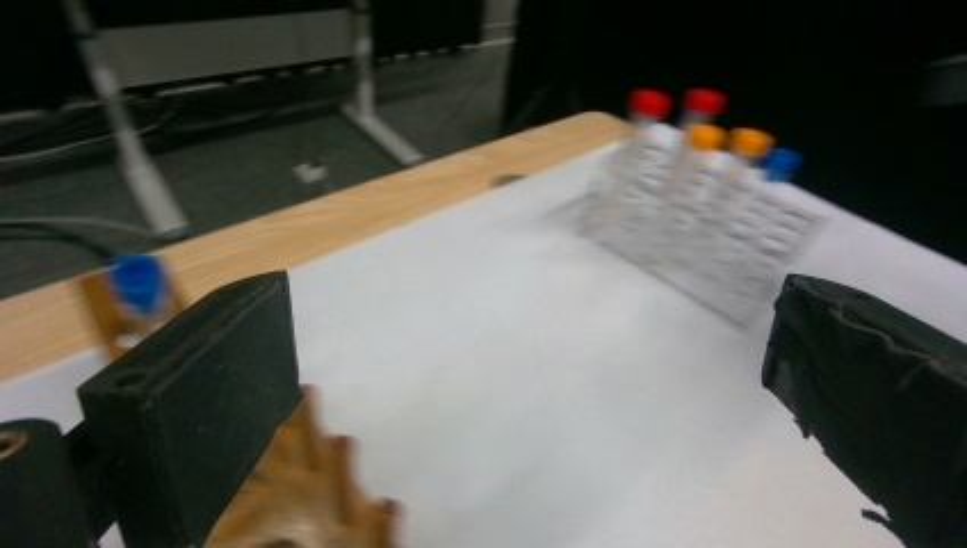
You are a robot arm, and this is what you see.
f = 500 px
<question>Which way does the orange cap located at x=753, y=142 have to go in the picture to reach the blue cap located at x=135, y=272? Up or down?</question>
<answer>Down</answer>
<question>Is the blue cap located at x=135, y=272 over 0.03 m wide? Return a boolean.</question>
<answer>False</answer>
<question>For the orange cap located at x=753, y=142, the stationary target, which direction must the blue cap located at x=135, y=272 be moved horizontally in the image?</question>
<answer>Right</answer>
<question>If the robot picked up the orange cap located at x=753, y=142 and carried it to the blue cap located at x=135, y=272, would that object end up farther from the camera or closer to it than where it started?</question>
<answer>Closer</answer>
